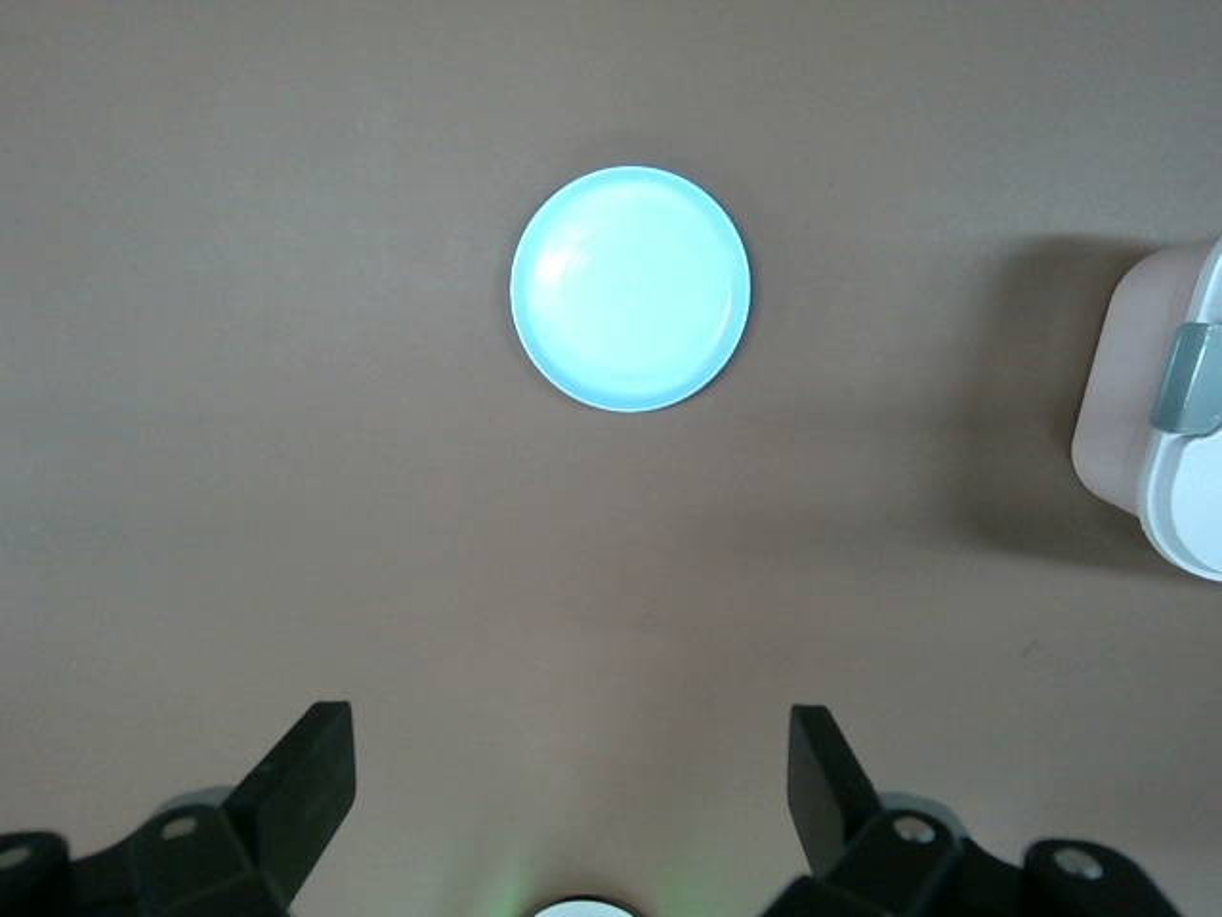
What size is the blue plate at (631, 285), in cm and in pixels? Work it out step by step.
True size ≈ 18.5 cm
Opposite edges: (630, 167), (630, 411)
Size in pixels = 411 − 167 = 244 px
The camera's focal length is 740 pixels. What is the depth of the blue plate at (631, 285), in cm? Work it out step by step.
Distance from the camera = focal length × true size ÷ size in pixels = 740 × 18.5 ÷ 244 = 56.1 cm
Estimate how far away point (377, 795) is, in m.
0.690
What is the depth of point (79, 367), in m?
0.621
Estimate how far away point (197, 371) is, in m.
0.617
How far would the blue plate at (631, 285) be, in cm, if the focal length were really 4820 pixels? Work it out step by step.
Distance from the camera = focal length × true size ÷ size in pixels = 4820 × 18.5 ÷ 244 = 365.5 cm
